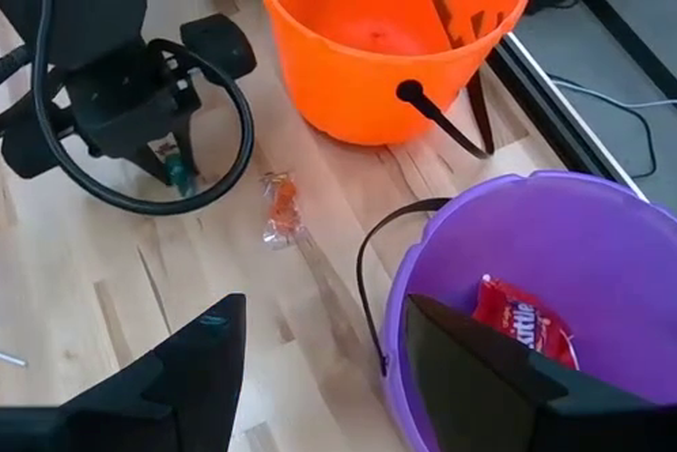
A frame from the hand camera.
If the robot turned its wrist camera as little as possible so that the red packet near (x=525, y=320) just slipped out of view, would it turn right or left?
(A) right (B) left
(B) left
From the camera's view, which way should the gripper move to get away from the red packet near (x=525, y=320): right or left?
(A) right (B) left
(B) left
